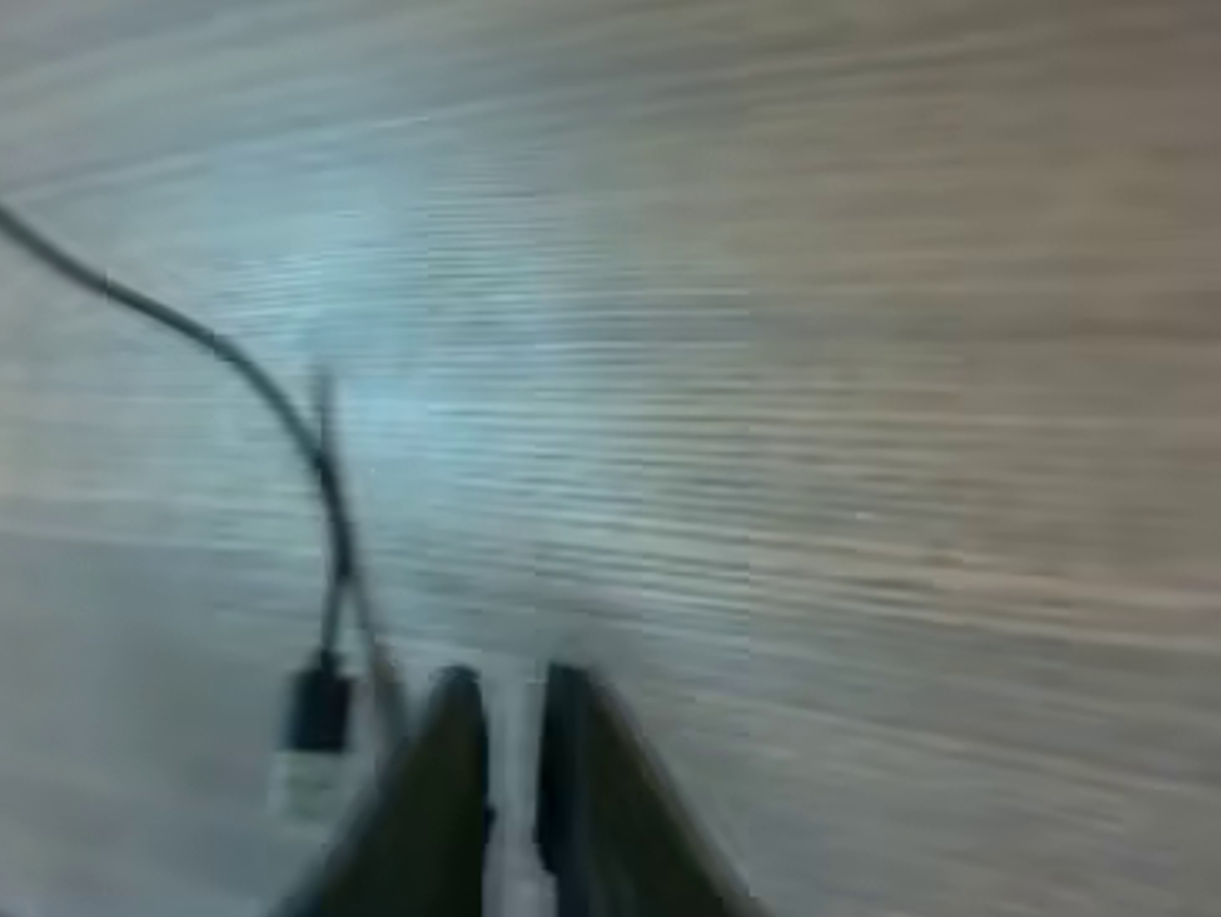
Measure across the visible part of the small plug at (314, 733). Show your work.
True size ≈ 3.9 cm
Edges: (300, 822), (328, 653)
Apparent size = √((328 - 300)² + (822 - 653)²) = 171 px
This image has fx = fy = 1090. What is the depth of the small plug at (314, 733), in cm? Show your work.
Distance = focal length × true size / apparent size = 1090 × 3.9 / 171 = 24.9 cm
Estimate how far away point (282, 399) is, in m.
0.278
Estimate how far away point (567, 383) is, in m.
0.239
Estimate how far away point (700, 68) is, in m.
0.238
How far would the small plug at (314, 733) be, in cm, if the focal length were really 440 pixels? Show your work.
Distance = focal length × true size / apparent size = 440 × 3.9 / 171 = 10.0 cm
